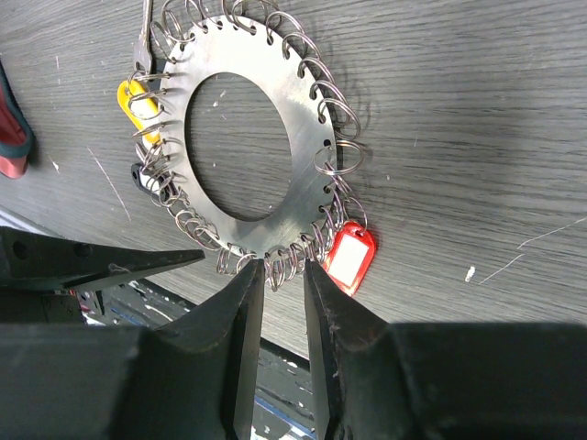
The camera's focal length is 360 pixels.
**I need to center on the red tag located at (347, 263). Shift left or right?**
Right, that's it.

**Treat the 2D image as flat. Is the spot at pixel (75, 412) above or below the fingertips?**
In the 2D image, the spot at pixel (75, 412) is below the fingertips.

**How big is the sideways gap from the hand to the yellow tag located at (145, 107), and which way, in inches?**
Looks like 3.8 in left.

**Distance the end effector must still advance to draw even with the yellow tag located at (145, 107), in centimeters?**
It's 13.5 cm.

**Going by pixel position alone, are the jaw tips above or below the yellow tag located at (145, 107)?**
In the photo, the jaw tips are below the yellow tag located at (145, 107).

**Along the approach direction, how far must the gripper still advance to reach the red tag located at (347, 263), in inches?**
0.9 in ahead.

